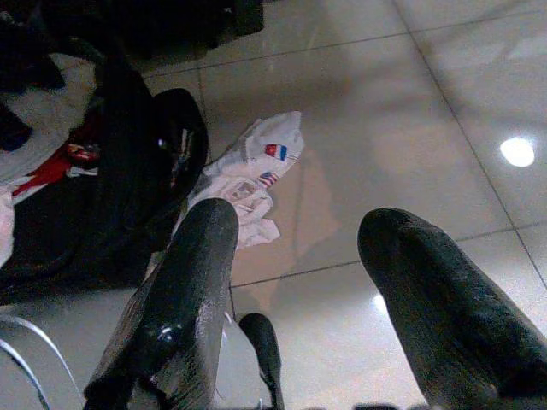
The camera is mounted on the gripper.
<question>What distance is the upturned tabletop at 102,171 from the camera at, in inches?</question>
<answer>I don't see the upturned tabletop anywhere in the frame.</answer>
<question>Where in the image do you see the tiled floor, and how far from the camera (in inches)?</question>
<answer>359,128, 31.6 inches</answer>
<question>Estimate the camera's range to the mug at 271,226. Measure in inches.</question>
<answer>I can't find the mug in this picture.</answer>
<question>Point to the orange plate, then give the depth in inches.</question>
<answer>I can't tell, because I don't see any orange plate.</answer>
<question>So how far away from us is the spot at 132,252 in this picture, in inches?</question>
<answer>24.1 inches, roughly.</answer>
